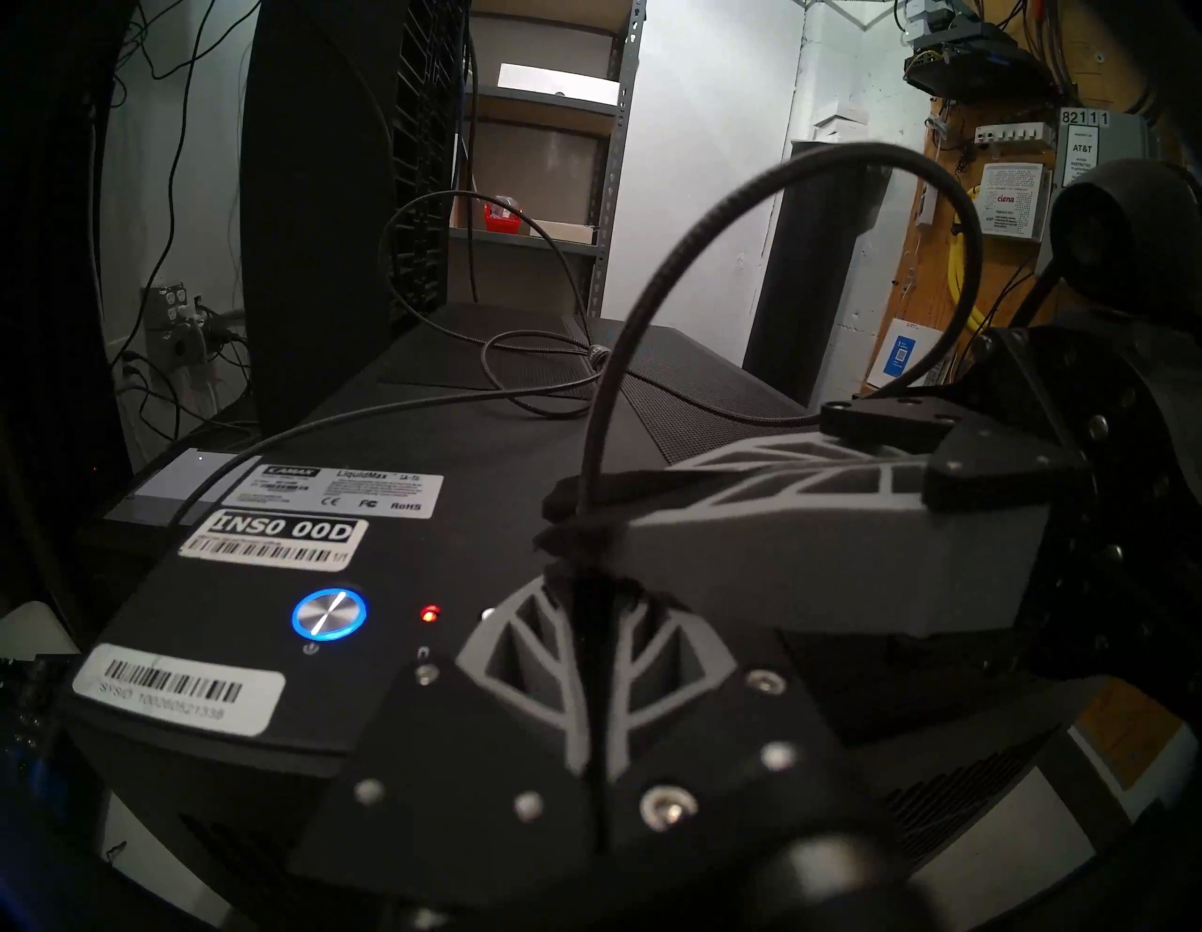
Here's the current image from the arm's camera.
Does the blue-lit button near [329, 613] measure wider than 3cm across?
No
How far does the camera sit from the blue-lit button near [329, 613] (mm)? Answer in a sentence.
The distance between the lens and the blue-lit button near [329, 613] is 105mm.
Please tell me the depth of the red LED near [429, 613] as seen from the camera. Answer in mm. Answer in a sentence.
In camera coordinates, the red LED near [429, 613] has a depth of 112mm.
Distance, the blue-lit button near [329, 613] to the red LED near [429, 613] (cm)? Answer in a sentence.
The direct distance between the blue-lit button near [329, 613] and the red LED near [429, 613] works out to 2.4cm.
